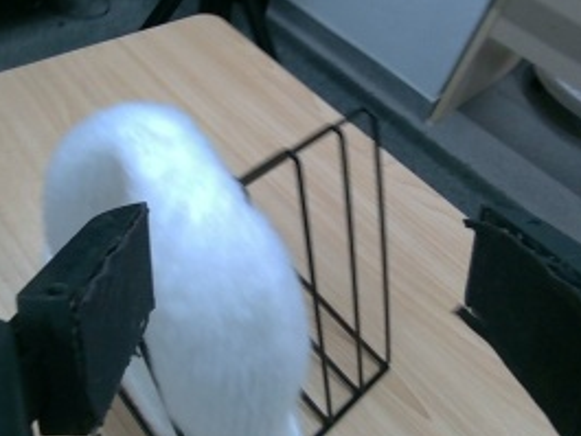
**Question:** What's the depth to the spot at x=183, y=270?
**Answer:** Approximately 14.8cm

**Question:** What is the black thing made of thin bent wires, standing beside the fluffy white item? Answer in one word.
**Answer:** Rack

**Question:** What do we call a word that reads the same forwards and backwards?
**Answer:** It is called a palindrome.

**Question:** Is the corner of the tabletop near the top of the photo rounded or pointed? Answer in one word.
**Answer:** Rounded

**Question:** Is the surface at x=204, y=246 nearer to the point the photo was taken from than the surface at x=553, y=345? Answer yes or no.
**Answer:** No

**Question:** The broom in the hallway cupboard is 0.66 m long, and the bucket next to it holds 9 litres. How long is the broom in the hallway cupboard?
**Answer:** The broom is 0.66 m long.

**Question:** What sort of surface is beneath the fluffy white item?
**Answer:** It is a light tabletop with a wood-grain pattern.

